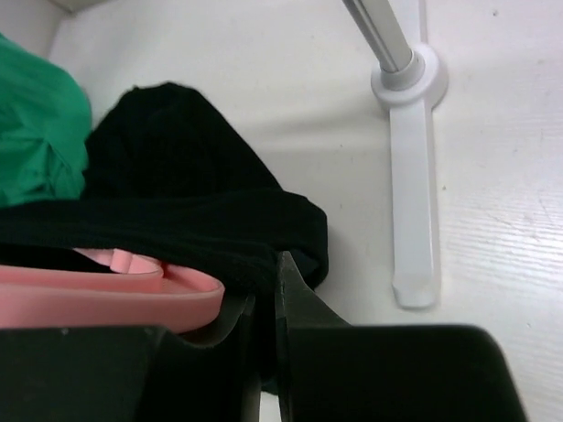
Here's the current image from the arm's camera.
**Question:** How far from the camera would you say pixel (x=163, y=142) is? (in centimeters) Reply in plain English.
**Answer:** From where the picture was taken, pixel (x=163, y=142) is about 43.3 centimeters away.

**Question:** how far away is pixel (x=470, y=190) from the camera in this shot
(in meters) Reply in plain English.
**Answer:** In camera coordinates, pixel (x=470, y=190) has a depth of 0.272 meters.

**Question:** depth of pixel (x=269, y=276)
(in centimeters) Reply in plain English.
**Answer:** The camera sees pixel (x=269, y=276) at a depth of 11.5 centimeters.

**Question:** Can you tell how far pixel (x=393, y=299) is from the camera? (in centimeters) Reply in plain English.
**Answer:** Along the camera's viewing axis, pixel (x=393, y=299) is 28.4 centimeters out.

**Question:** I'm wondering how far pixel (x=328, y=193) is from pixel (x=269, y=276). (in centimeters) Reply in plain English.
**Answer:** The distance of pixel (x=269, y=276) from pixel (x=328, y=193) is about 23.0 centimeters.

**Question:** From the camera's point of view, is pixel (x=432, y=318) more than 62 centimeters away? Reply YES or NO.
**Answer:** NO

